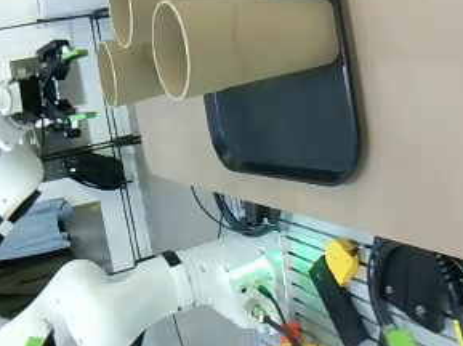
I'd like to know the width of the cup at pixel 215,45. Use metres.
around 0.07 m
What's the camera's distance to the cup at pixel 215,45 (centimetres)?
around 46 cm
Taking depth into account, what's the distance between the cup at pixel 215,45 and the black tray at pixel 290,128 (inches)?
around 8 in
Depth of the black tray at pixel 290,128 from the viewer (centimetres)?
around 64 cm
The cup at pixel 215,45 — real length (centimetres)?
around 17 cm
